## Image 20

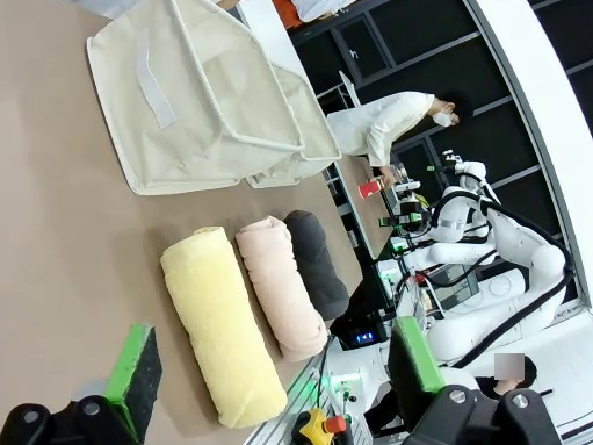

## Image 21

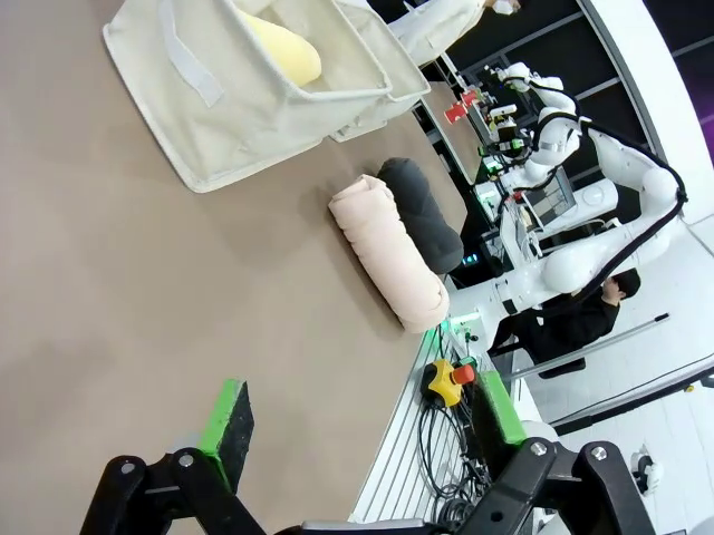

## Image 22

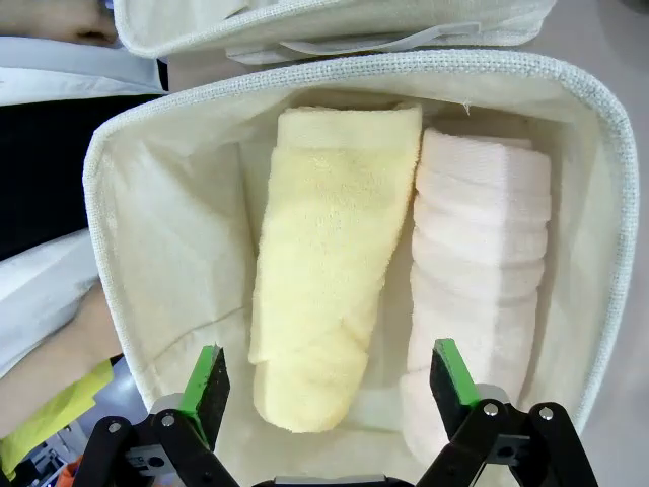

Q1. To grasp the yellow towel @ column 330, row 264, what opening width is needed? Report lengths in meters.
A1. 0.074 meters.

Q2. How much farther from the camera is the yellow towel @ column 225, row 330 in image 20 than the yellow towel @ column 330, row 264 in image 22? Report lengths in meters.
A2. 0.227 meters.

